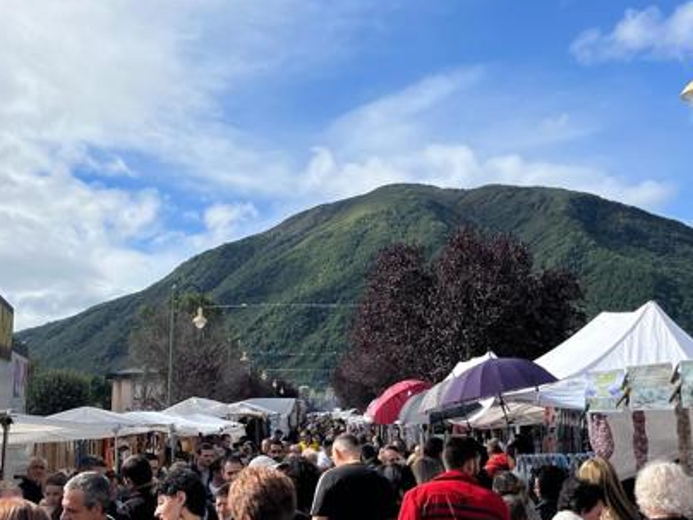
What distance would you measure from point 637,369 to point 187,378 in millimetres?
59436

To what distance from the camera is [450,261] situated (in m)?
38.1

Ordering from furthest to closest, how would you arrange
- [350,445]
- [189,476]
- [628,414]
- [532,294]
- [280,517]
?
1. [532,294]
2. [628,414]
3. [350,445]
4. [189,476]
5. [280,517]

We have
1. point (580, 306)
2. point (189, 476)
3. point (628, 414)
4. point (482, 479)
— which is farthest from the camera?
point (580, 306)

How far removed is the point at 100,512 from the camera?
5389 millimetres

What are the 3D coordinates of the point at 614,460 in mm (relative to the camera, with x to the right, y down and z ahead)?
(3756, 2811, 13995)

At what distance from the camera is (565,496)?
218 inches

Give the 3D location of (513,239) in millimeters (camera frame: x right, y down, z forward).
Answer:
(6712, -831, 39761)

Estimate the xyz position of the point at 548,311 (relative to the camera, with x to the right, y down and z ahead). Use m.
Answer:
(7.67, 1.96, 37.83)

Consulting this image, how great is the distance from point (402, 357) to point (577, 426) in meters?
21.9

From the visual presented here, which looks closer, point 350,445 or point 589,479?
point 589,479

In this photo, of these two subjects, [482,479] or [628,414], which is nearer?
[482,479]

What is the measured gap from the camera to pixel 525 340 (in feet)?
123

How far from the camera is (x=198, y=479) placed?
496 centimetres

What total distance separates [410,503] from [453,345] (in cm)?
3213

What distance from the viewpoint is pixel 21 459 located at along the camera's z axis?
880 inches

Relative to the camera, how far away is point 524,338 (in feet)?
123

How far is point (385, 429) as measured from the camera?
1830 inches

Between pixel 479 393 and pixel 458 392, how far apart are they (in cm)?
35

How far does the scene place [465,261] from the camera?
3759 cm

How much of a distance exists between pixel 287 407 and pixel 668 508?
58979 millimetres

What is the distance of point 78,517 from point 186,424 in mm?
15932

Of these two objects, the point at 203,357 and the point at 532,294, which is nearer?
the point at 532,294
